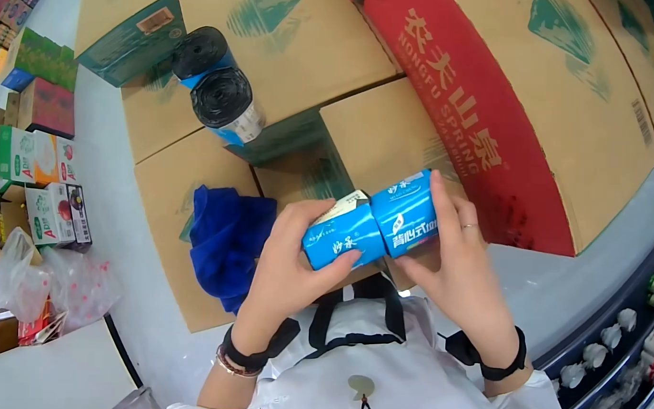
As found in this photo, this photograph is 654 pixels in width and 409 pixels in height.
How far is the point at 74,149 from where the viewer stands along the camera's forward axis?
1.451 metres

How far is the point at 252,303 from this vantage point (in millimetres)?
300

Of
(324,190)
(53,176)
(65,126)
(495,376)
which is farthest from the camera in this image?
(65,126)

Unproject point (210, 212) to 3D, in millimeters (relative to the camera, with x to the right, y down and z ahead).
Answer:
(-209, 15, 498)

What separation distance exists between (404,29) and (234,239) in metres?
0.413

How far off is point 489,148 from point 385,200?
12.4 cm

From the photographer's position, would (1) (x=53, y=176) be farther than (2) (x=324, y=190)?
Yes

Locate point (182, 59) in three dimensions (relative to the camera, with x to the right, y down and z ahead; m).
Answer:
(-0.173, -0.173, 0.289)

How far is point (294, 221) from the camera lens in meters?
0.300

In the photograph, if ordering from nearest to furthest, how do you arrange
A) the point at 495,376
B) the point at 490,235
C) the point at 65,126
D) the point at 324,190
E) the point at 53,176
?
1. the point at 495,376
2. the point at 490,235
3. the point at 324,190
4. the point at 53,176
5. the point at 65,126

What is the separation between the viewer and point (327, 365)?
310 millimetres

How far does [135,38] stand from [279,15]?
13.60 inches

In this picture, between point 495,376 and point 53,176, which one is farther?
point 53,176

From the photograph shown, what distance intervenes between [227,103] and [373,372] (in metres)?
0.331

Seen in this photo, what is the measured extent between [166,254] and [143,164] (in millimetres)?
201

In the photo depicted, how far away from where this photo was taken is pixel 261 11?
378 mm

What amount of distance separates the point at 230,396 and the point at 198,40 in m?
0.445

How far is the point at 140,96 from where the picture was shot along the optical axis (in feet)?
1.802

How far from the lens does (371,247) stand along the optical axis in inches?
12.02

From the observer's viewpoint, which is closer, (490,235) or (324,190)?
(490,235)

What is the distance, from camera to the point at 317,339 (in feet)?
1.435

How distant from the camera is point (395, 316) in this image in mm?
468

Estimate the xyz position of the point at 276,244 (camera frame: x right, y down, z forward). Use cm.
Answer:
(-5.3, 4.2, 30.6)
